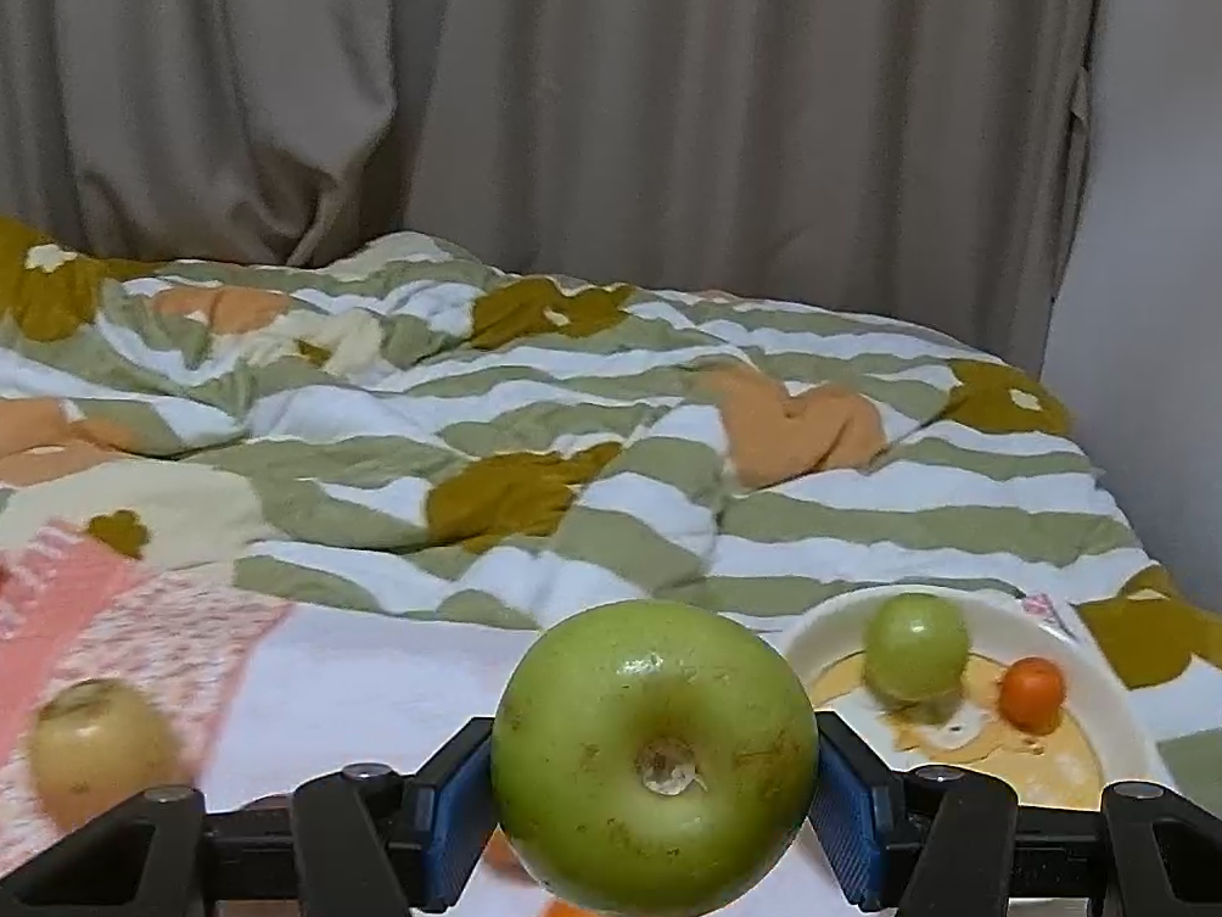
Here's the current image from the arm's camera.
1. How broad is the green apple near column 652, row 733?
A) 5 cm B) 10 cm
A
2. How far is the green apple near column 652, row 733 to the green-and-white striped quilt near column 415, row 431?
A) 89 cm B) 195 cm
A
